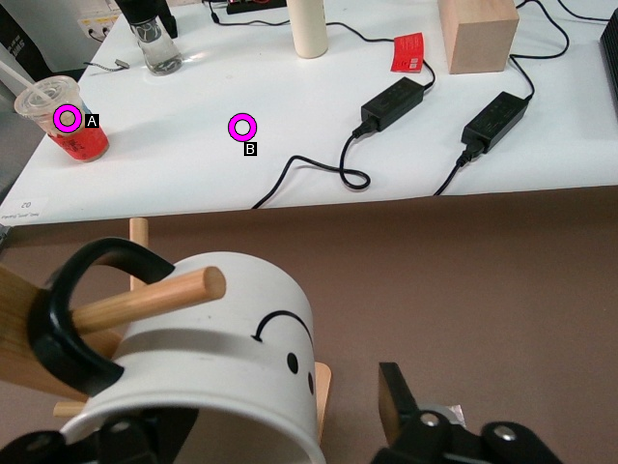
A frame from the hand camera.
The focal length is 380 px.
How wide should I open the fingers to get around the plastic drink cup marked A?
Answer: 8.3 cm
